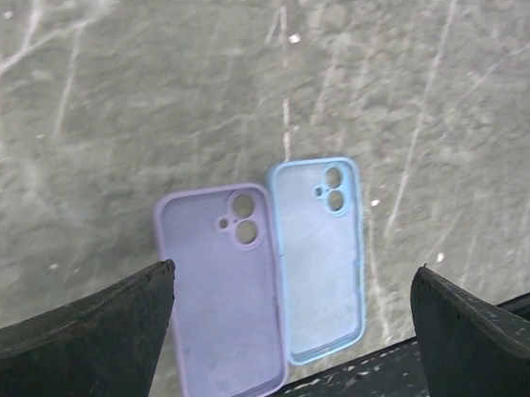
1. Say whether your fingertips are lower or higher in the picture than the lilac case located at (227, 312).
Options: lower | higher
higher
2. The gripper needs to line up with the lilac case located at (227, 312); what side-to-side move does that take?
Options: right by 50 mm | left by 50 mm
left by 50 mm
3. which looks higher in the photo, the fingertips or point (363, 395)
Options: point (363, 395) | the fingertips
the fingertips
